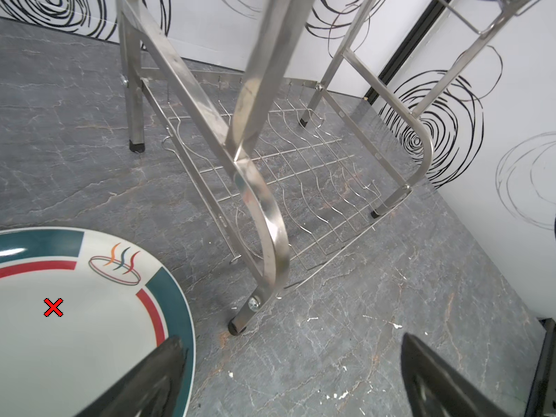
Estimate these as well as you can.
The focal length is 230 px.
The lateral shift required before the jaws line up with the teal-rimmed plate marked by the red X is 180 millimeters to the left.
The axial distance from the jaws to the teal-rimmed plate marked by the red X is 68 millimeters.
